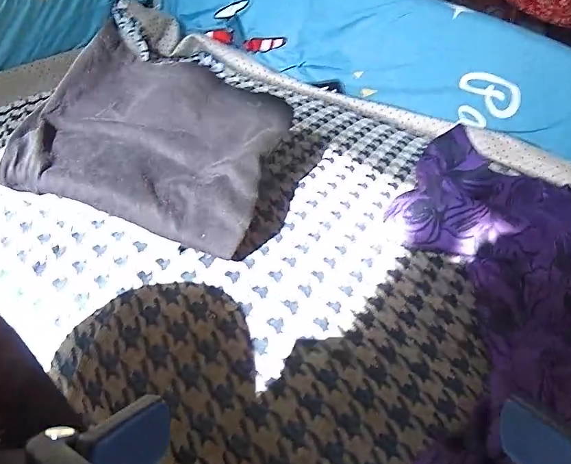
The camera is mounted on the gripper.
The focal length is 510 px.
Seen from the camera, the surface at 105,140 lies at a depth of 38.5 centimeters.
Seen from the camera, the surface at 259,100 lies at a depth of 44.6 centimeters.
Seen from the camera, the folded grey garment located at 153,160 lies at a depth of 39.0 centimeters.
